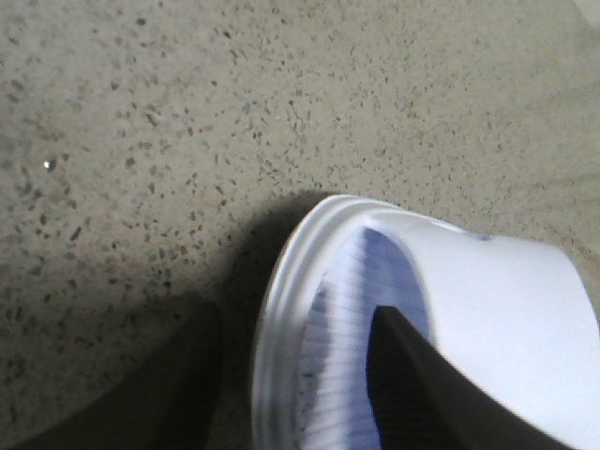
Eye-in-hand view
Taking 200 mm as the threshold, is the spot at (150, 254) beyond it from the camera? No
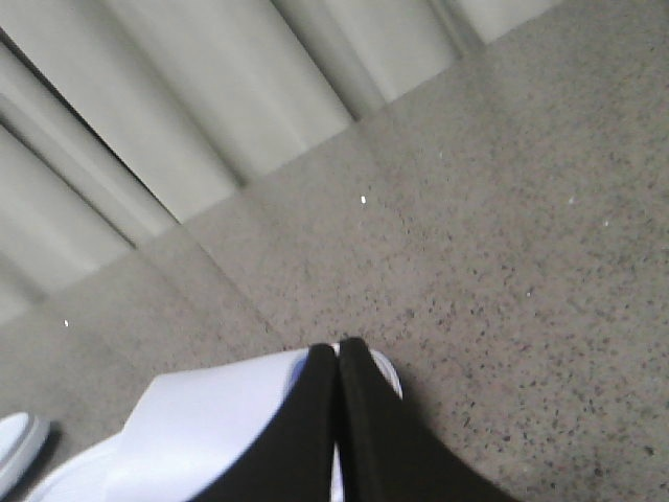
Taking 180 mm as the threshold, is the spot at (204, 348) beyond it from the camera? Yes
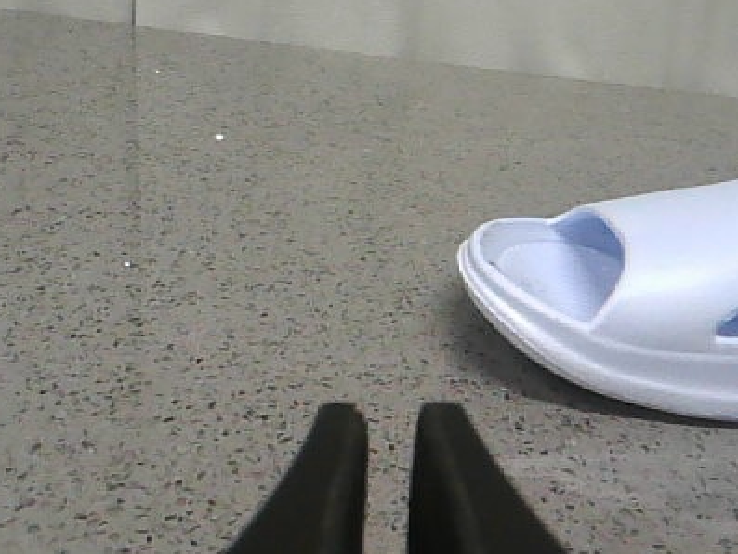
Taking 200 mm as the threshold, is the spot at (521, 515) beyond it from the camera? No
